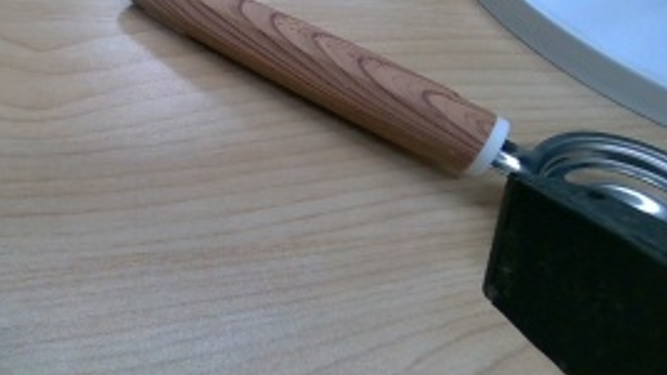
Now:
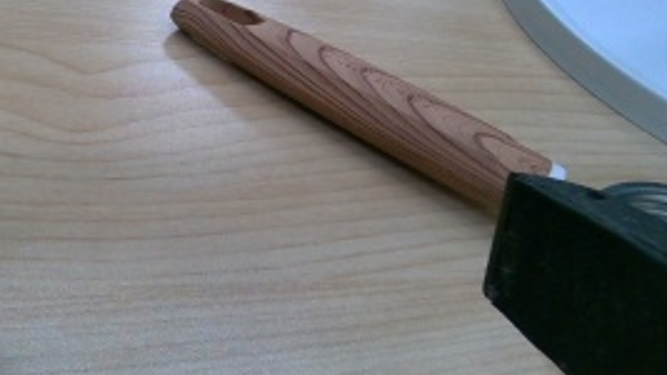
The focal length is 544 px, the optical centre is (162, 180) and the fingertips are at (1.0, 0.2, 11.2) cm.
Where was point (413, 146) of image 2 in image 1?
[365, 107]
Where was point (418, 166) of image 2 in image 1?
[370, 126]
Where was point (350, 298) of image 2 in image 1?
[308, 257]
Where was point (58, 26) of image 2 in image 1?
[10, 4]
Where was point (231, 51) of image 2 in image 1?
[185, 22]
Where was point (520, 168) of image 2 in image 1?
[467, 126]
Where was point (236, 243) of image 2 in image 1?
[195, 210]
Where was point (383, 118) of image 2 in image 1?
[335, 81]
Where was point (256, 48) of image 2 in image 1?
[209, 18]
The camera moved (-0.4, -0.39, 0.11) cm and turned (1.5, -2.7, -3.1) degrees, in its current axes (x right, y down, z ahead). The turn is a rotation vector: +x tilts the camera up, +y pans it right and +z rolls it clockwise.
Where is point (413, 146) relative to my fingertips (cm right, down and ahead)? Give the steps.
In image 1: (365, 107)
Lens distortion: small
With the camera's turn undone = (365, 107) rotated by (-1.5, 2.7, 3.1) degrees = (397, 132)
Shift in x = 397 − 413 = -16 px
Pixels from centre = 397 − 162 = 235 px
Depth = (focal length × move right − pixels from centre × move ahead) / shift = (544 × (-0.4) − 235 × 0.11) / (-16) = (-217.6 − 25.85) / (-16) = -243.45 / (-16) = 15.2 cm
Right of the camera = (x − centre x) × depth / focal length = (413 − 162) × 15.2 / 544 = 7.0 cm
Down from the camera = (y − centre y) × depth / focal length = (146 − 180) × 15.2 / 544 = -0.9 cm
Offset = (right, down, depth) − fingertips = (7.0, -0.9, 15.2) − (1.0, 0.2, 11.2) = (6.0, -1.1, 4.0) cm
Would the fingertips close on that exact spot? no
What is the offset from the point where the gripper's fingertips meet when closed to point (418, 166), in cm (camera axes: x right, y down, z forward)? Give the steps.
In image 1: (370, 126)
Lens distortion: small
With the camera's turn undone = (370, 126) rotated by (-1.5, 2.7, 3.1) degrees = (402, 152)
Shift in x = 402 − 418 = -16 px
Pixels from centre = 402 − 162 = 240 px
Depth = (focal length × move right − pixels from centre × move ahead) / shift = (544 × (-0.4) − 240 × 0.11) / (-16) = (-217.6 − 26.4) / (-16) = -244 / (-16) = 15.2 cm
Right of the camera = (x − centre x) × depth / focal length = (418 − 162) × 15.2 / 544 = 7.2 cm
Down from the camera = (y − centre y) × depth / focal length = (166 − 180) × 15.2 / 544 = -0.4 cm
Offset = (right, down, depth) − fingertips = (7.2, -0.4, 15.2) − (1.0, 0.2, 11.2) = (6.2, -0.6, 4.0) cm
Would the fingertips close on that exact spot? no
